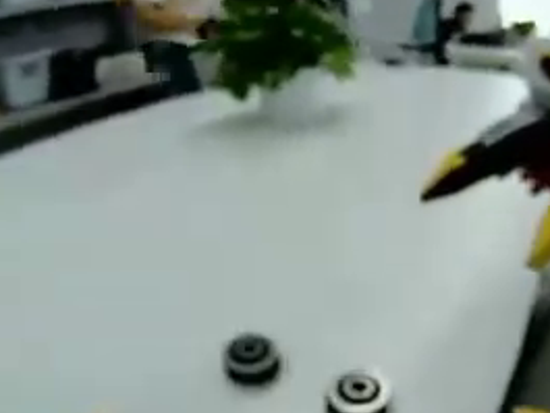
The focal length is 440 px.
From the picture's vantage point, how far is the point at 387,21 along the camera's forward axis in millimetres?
4597

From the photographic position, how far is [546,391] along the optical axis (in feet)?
0.926

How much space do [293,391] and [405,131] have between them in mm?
696

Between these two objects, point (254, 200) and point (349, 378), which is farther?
point (254, 200)

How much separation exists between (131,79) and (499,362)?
2535mm

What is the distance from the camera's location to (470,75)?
1.577 m

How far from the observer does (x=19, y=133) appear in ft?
7.393

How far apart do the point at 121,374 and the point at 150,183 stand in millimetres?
426

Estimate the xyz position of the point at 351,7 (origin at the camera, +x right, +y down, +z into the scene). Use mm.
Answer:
(749, -2014, 4090)

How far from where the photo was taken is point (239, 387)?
307mm

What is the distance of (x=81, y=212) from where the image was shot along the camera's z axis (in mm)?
620

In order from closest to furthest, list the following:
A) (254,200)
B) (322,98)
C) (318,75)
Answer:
(254,200), (318,75), (322,98)

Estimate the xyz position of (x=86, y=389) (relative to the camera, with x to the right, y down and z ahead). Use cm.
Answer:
(-15.2, 14.3, 30.8)

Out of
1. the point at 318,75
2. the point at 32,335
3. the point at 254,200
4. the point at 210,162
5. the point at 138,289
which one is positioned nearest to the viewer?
the point at 32,335

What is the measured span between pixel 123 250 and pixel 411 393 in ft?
1.205

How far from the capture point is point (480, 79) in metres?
1.488

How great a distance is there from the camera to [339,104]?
113.4cm

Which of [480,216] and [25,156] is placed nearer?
[480,216]

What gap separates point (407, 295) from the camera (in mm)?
390

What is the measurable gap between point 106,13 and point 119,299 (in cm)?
265.5

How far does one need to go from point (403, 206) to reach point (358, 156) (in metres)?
0.204

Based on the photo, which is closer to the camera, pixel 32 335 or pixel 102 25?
pixel 32 335

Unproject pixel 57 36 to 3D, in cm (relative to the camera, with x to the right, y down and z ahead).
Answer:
(-133.8, -103.5, 232.1)
